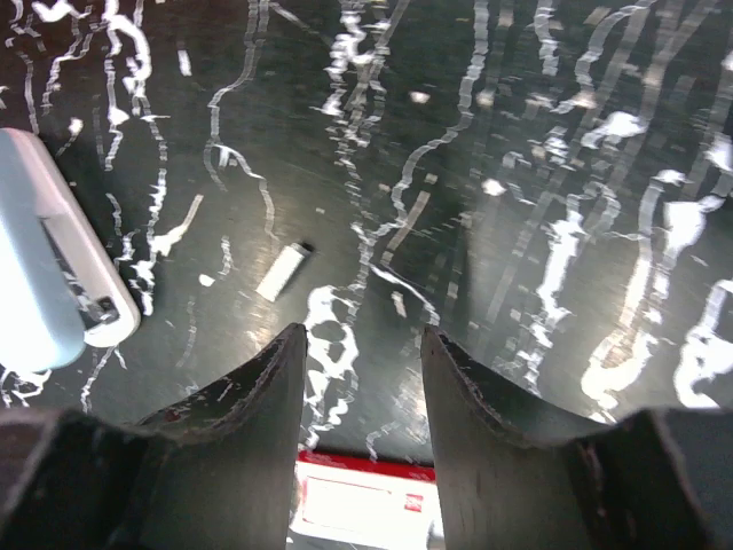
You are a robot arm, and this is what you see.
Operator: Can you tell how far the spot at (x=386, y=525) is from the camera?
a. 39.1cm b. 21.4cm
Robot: b.
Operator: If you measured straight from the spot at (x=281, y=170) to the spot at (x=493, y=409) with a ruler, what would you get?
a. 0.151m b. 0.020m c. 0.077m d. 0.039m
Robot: a.
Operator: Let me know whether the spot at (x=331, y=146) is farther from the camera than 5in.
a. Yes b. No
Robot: a.
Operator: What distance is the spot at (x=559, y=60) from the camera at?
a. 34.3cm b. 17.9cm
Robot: b.
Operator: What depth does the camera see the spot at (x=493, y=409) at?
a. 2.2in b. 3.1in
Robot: b.
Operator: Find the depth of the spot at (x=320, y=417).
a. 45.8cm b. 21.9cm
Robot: b.
